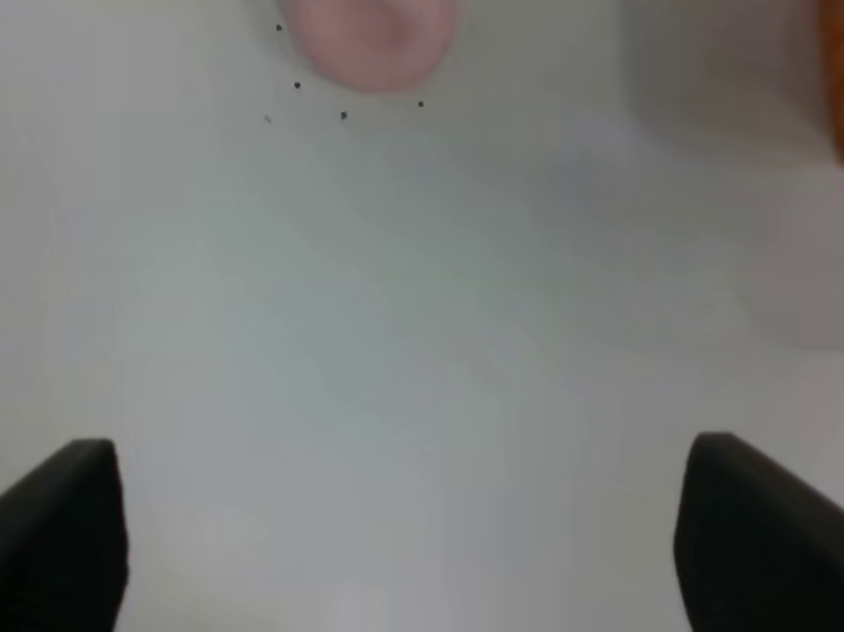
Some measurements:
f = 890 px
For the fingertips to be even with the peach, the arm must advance 31.7 centimeters.
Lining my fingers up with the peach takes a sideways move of 0.6 centimeters to the left.
